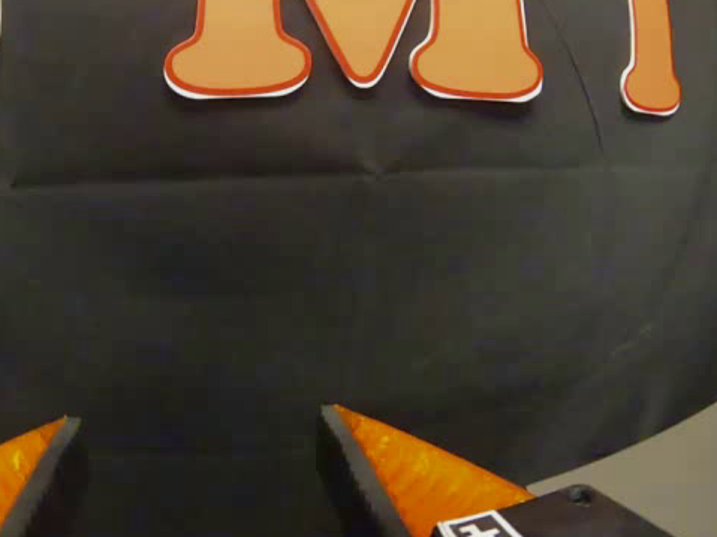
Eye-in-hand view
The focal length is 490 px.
camera depth of the creased black cloth wall seen at (184, 268) (centimeters) = 42.0
camera-to-pixel (297, 368) distance (centimeters) = 50.7
viewer distance to pixel (57, 26) (centimeters) = 29.1
pixel (358, 8) depth (centimeters) = 36.0
sensor-to-pixel (395, 171) distance (centimeters) = 43.6
